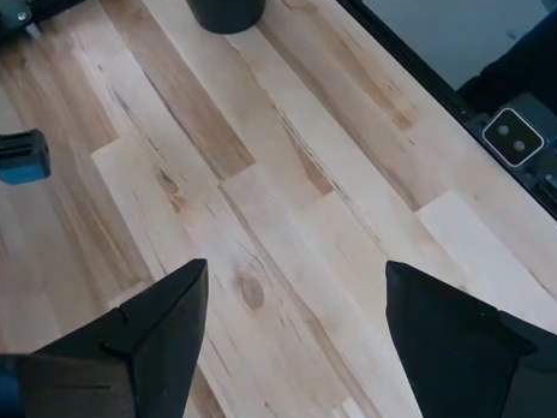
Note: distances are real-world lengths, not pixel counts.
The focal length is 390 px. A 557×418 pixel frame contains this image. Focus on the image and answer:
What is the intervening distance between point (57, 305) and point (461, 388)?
347mm

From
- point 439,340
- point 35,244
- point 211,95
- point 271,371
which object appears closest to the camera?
point 439,340

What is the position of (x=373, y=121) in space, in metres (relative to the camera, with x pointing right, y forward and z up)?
(0.093, 0.385, 0.085)

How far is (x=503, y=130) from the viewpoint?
337 millimetres

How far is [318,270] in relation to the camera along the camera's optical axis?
33.3 cm

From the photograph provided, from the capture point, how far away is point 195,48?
1.406 feet

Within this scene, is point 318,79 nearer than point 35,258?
No

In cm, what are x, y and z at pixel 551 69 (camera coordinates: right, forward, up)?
(53.6, 77.2, 27.4)

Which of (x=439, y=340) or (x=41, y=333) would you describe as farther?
(x=41, y=333)

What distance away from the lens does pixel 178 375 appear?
78 millimetres

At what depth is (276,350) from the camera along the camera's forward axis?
0.310m

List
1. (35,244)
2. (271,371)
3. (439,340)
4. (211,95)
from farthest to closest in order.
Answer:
1. (211,95)
2. (35,244)
3. (271,371)
4. (439,340)

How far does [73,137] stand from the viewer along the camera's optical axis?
0.395 meters

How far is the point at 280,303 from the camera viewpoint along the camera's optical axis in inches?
12.77

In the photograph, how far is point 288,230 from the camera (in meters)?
0.348

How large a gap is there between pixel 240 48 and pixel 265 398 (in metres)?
0.347

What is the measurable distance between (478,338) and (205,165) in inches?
13.09

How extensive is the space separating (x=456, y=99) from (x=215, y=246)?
27.6 cm

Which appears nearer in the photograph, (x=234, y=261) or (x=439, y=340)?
(x=439, y=340)

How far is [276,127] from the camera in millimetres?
387

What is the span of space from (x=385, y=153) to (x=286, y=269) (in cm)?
14.6

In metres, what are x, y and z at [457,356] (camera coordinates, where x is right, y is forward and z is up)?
(0.034, 0.074, -0.028)

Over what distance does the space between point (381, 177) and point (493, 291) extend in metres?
0.134
